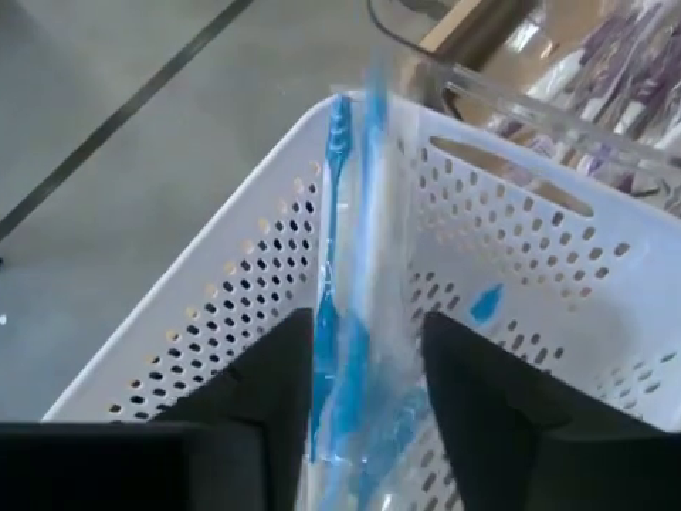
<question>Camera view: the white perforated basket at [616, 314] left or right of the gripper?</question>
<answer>right</answer>
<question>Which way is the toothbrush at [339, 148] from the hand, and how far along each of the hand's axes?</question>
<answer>0.006 metres left, 0.036 metres up and 0.075 metres forward</answer>
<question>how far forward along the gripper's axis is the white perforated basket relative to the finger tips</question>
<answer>0.054 metres</answer>
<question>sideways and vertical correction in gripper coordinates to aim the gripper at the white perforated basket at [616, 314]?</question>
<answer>0.096 metres right and 0.021 metres down</answer>
